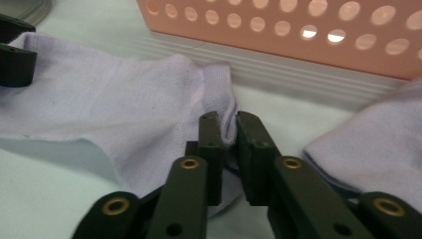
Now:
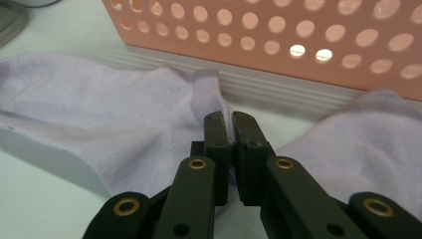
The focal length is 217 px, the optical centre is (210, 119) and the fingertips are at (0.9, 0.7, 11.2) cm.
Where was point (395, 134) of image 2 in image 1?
out of view
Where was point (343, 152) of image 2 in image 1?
[390, 143]
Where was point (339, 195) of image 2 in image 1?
[392, 186]
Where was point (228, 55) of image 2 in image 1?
[248, 40]
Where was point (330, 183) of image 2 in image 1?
[379, 174]
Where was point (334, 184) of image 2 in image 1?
[384, 176]
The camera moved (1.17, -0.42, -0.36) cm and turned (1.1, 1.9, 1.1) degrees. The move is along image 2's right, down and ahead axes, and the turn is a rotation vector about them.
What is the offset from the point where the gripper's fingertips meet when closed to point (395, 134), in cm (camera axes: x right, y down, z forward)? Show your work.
Match in image 1: out of view, so can't triangulate
Depth by eye ≈ 8.7 cm
Right of the camera = (x − centre x) × depth / focal length = (395 − 210) × 8.7 / 217 = 7.4 cm
Down from the camera = (y − centre y) × depth / focal length = (134 − 119) × 8.7 / 217 = 0.6 cm
Offset = (right, down, depth) − fingertips = (7.4, 0.6, 8.7) − (0.9, 0.7, 11.2) = (6.5, -0.1, -2.5) cm
Would the fingertips close on that exact spot? no
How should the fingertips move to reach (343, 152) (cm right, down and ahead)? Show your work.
Match in image 1: (390, 143)
Lens distortion: small
With the camera's turn undone = (390, 143) rotated by (-1.1, -1.9, -1.1) degrees = (379, 143)
Shift in x = 379 − 343 = 36 px
Pixels from centre = 379 − 210 = 169 px
Depth = (focal length × move right − pixels from centre × move ahead) / shift = (217 × 1.17 − 169 × (-0.36)) / 36 = (253.89 − (-60.84)) / 36 = 314.73 / 36 = 8.7 cm
Right of the camera = (x − centre x) × depth / focal length = (343 − 210) × 8.7 / 217 = 5.3 cm
Down from the camera = (y − centre y) × depth / focal length = (152 − 119) × 8.7 / 217 = 1.3 cm
Offset = (right, down, depth) − fingertips = (5.3, 1.3, 8.7) − (0.9, 0.7, 11.2) = (4.4, 0.6, -2.5) cm
Would the fingertips close on that exact spot? maybe
